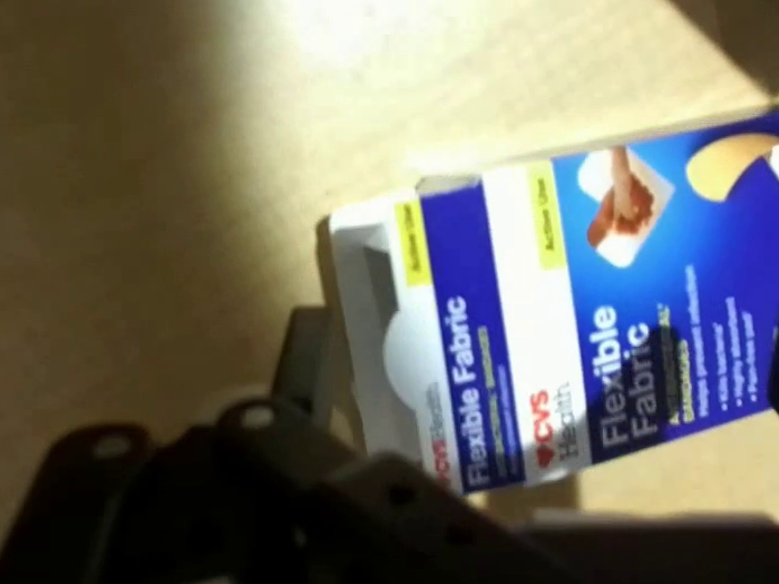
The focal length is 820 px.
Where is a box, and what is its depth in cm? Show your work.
Location: (570, 285)
Endpoints: (595, 149), (655, 444)
Size in pixels = √((655 − 595)² + (444 − 149)²) = 301 px
Actual size ≈ 7.0 cm
Depth = focal length × actual size / size in pixels = 820 × 7.0 / 301 = 19.1 cm
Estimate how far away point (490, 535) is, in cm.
8.5
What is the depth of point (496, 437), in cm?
17.7
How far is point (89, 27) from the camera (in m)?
0.17
